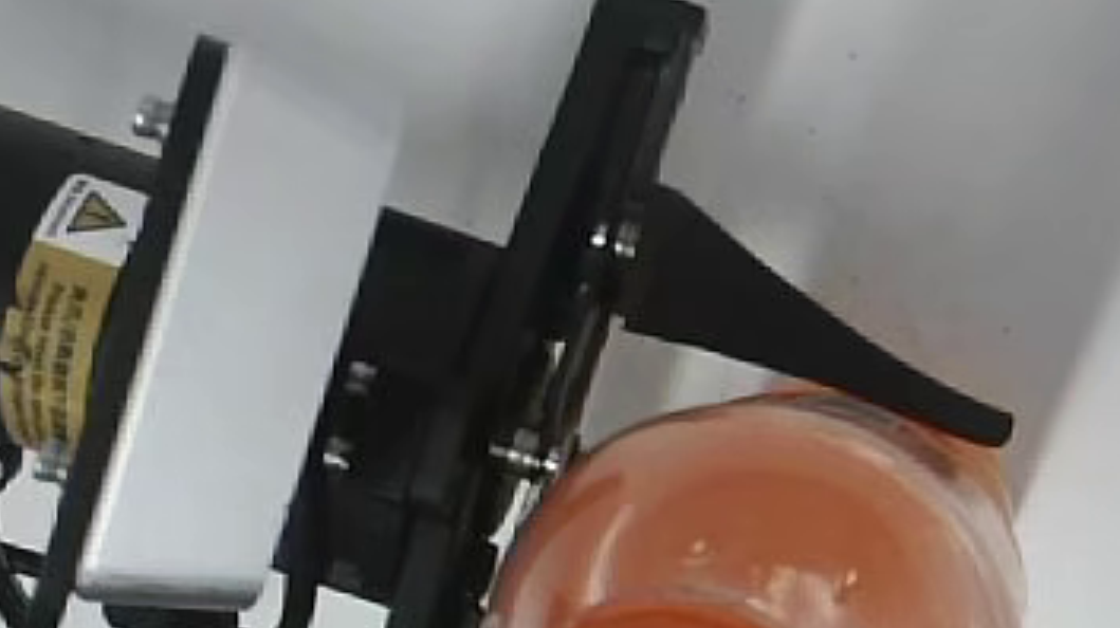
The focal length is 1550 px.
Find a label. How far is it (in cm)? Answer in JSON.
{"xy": [87, 229], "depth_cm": 24.9}
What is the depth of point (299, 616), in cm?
26.7
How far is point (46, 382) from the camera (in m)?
0.252
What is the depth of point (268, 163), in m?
0.181
